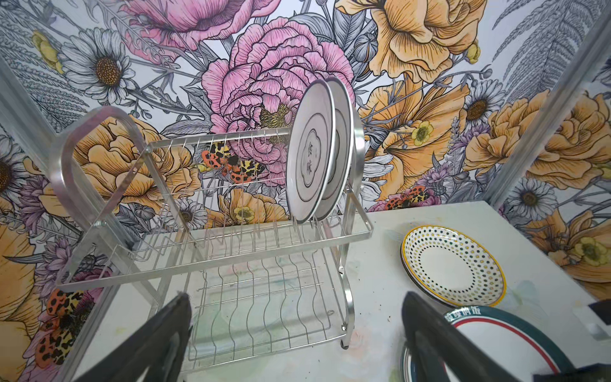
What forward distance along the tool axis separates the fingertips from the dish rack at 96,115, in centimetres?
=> 20.7
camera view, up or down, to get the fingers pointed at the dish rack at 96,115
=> up
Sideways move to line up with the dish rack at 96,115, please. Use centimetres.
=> 23.9 to the left
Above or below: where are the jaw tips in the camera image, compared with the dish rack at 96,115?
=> below
